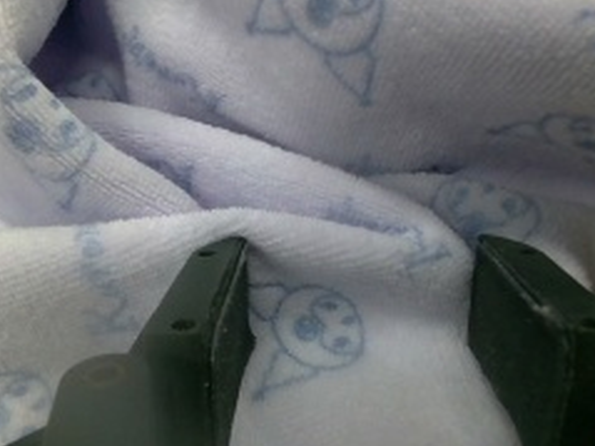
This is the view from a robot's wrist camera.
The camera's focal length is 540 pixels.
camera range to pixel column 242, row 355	3.6 inches
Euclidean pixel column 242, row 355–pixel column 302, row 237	0.9 inches
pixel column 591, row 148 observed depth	3.4 inches
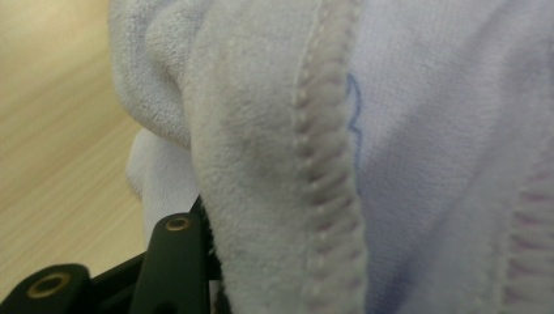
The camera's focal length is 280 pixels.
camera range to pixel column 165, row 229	3.1 inches
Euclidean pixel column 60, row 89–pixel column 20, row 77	1.1 inches
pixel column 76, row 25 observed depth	9.7 inches
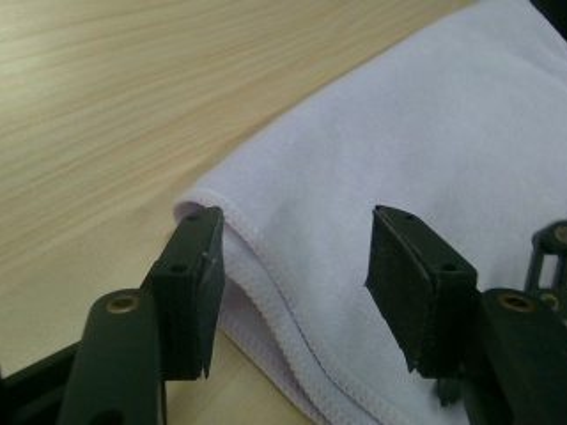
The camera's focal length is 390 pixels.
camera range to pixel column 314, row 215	6.1 inches
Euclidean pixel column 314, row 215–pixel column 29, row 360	4.3 inches
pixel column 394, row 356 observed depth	5.1 inches
